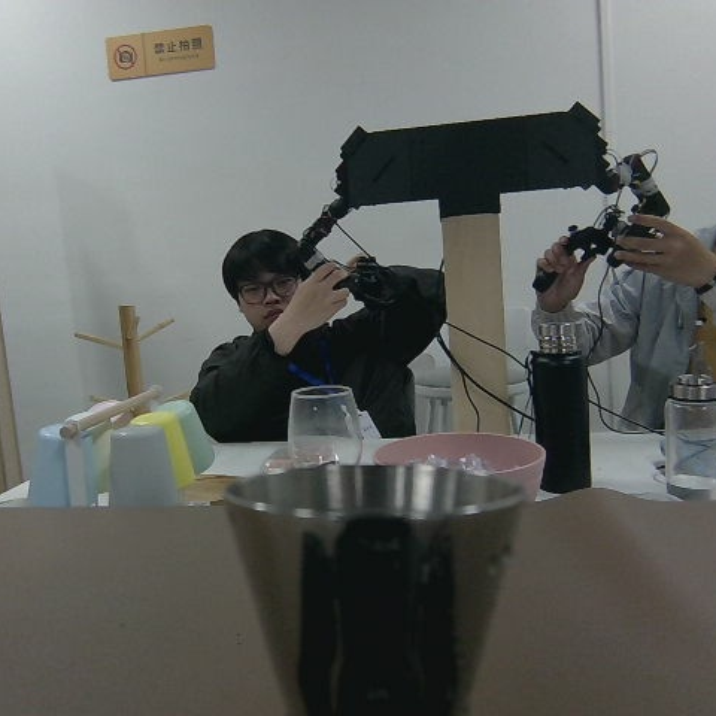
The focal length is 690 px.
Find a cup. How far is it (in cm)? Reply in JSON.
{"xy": [322, 421], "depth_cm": 68.9}
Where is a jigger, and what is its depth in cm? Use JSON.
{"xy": [375, 563], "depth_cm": 21.0}
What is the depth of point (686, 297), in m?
1.409
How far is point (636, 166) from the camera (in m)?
1.148
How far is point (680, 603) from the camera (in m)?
0.408
